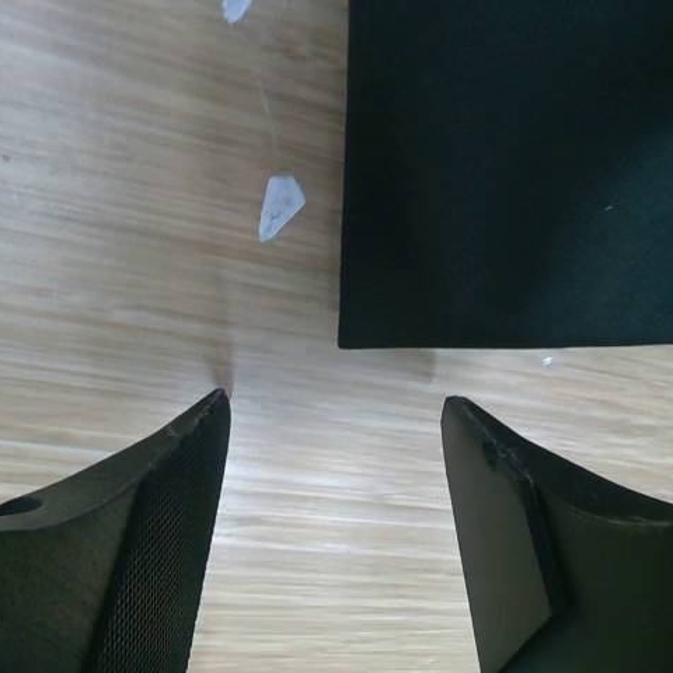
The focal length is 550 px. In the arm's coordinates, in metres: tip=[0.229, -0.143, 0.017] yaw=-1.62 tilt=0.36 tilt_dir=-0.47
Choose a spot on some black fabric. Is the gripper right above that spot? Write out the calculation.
Black fabric: at (572, 171)
Spot straight below the gripper: (335, 387)
Offset right in the image ~ 0.057 m
Offset up in the image ~ 0.061 m
Image right, in the arm's axes = (cos(yaw), sin(yaw)) = (cos(-1.62), sin(-1.62)) = (-0.049, -0.999)
Image up, in the arm's axes = (-sin(yaw), cos(yaw)) = (0.999, -0.049)
Move = offset right * image right + offset up * image up = 0.057 * (-0.049, -0.999) + 0.061 * (0.999, -0.049) = (0.058, -0.060) m
New position = tip + move = (0.229, -0.143) + (0.058, -0.060) = (0.287, -0.203) m
Distance to move = sqrt(0.058**2 + (-0.060)**2) = 0.083 m
Lined up (within 0.02 m)? 0.083 >= 0.02, so no
